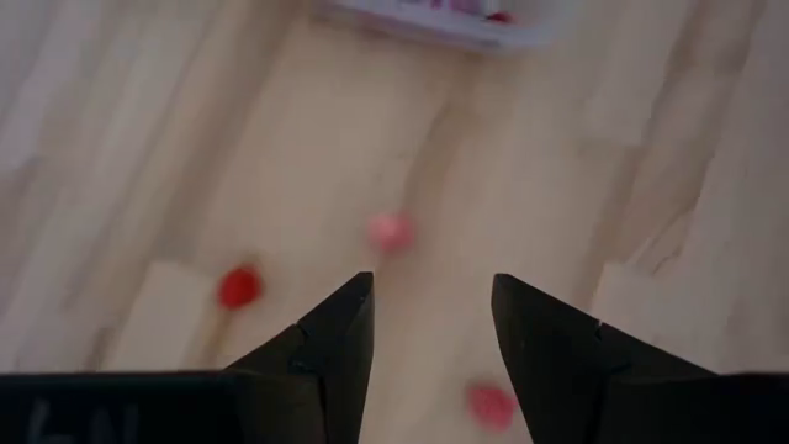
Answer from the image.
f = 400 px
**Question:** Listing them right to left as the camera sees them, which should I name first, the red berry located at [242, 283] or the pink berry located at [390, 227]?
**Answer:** The pink berry

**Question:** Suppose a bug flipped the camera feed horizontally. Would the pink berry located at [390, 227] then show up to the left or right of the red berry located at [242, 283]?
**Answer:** Left

